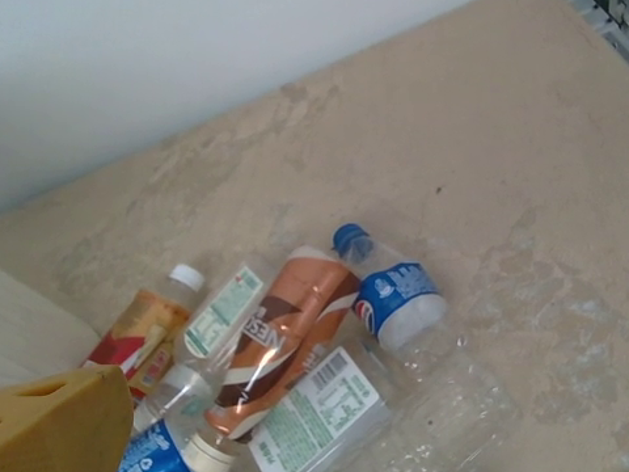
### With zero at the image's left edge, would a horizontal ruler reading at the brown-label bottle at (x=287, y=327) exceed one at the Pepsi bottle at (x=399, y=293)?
no

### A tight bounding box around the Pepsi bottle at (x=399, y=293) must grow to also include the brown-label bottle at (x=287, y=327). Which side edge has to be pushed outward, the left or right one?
left

